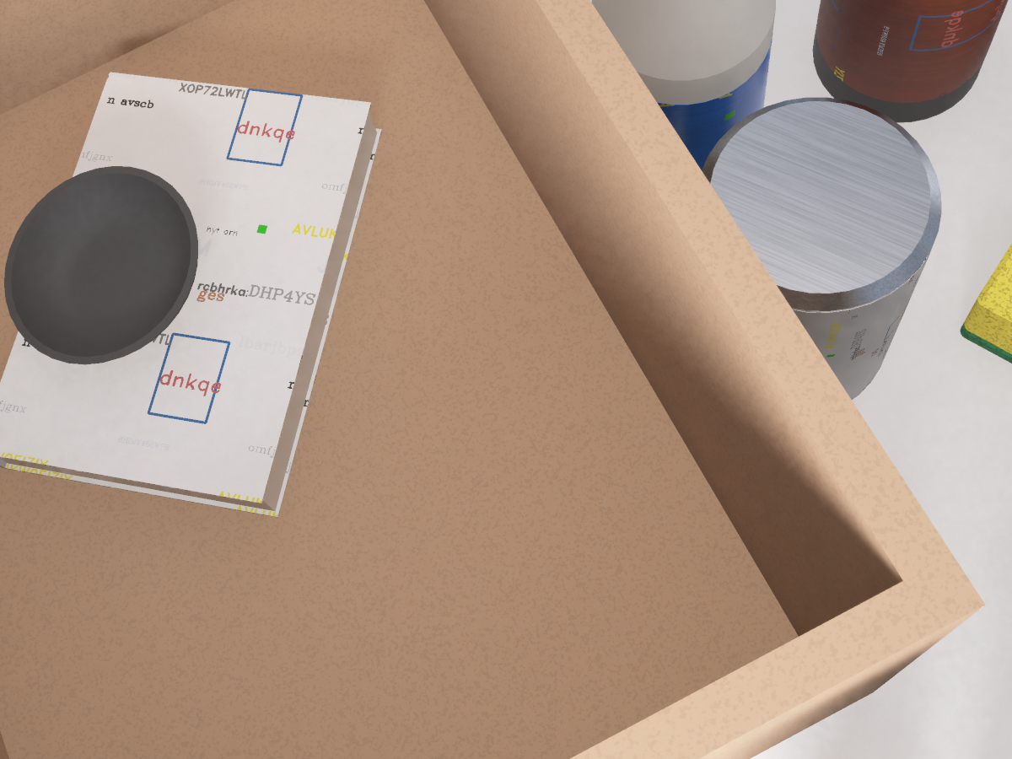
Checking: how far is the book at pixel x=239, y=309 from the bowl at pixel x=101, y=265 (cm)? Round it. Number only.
6
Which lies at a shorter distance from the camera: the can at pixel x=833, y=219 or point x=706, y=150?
can at pixel x=833, y=219
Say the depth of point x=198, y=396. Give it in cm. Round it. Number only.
49
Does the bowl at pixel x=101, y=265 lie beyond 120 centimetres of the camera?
No.
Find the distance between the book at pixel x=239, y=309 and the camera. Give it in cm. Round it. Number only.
50
